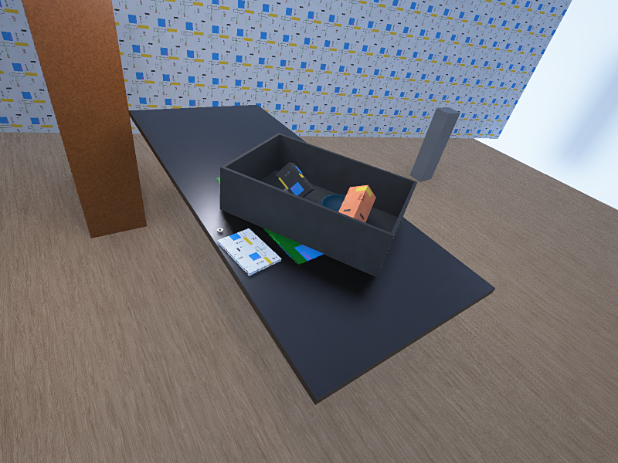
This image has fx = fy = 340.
The z-distance from the camera to the box at x=294, y=180 is 4.0 feet.
Ranking the book at x=249, y=251 and point x=267, y=147 by depth, the farther comes out as point x=267, y=147.
Along the camera's viewing axis, point x=382, y=231 is 3.2 feet out.
When point x=333, y=201 and point x=256, y=341 are compared by distance to the camera, the closer is point x=333, y=201.
Of point x=168, y=319 and point x=403, y=200, nearest the camera position is point x=403, y=200.
In this image, the depth of point x=153, y=315 is roughly 6.1 feet.
The straight-line distance between the box at x=294, y=180 and the book at x=249, y=251 is 1.1 feet.
